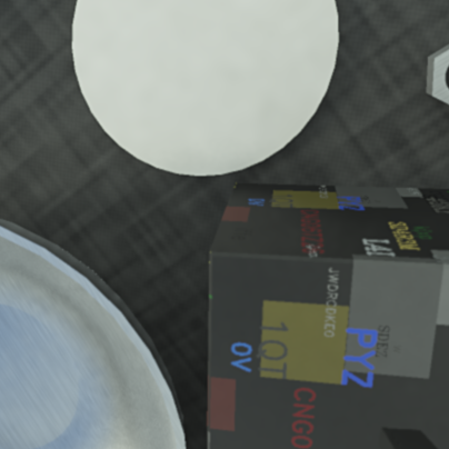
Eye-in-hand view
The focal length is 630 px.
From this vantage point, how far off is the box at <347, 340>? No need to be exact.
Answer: 155mm.
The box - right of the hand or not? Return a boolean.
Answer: True
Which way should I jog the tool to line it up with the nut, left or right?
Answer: Right.
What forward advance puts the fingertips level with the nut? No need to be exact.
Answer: 93mm.
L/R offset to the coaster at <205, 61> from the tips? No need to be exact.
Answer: Right: 24mm.
